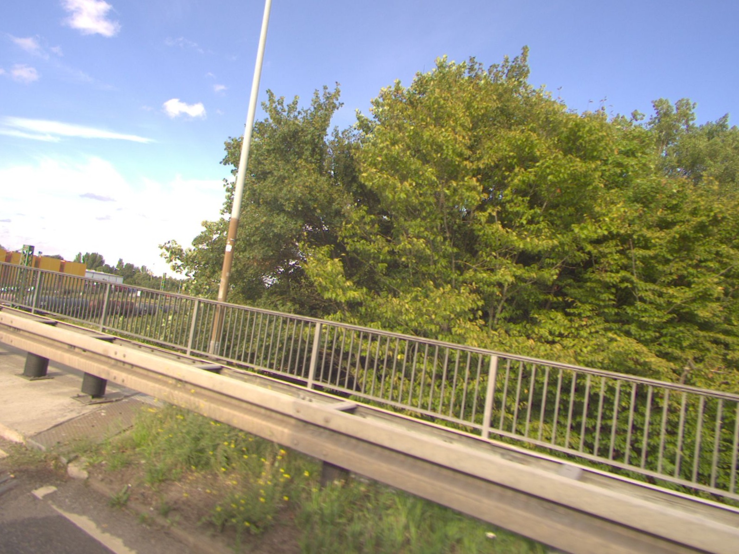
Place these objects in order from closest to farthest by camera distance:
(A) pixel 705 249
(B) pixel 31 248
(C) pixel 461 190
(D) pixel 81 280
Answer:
(C) pixel 461 190 → (D) pixel 81 280 → (A) pixel 705 249 → (B) pixel 31 248

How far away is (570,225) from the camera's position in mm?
10040

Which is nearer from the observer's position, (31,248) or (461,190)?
(461,190)

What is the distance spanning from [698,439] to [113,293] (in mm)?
10641

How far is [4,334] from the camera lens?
4640 mm

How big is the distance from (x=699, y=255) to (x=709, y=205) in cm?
216

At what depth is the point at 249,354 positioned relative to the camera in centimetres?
816

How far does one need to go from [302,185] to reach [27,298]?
6.96 m

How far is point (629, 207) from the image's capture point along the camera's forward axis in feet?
31.4

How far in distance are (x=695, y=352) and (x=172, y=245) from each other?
13.8 metres

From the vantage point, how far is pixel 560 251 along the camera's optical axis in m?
9.40

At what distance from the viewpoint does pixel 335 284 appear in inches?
331

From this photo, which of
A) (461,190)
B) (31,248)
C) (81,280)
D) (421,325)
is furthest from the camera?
(31,248)

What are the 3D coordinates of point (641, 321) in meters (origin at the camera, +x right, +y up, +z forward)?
(5.61, -0.89, 9.57)

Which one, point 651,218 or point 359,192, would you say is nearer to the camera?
point 651,218

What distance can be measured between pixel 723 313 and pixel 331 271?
346 inches

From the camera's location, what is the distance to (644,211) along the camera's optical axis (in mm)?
9578

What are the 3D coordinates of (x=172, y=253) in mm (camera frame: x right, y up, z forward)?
(-6283, 724, 14326)

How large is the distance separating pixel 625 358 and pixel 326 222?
6.22 metres

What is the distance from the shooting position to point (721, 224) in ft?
27.8

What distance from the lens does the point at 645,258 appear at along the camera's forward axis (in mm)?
9245

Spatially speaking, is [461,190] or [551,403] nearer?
[461,190]

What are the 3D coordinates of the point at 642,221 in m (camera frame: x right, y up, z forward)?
(5.69, 1.11, 9.72)
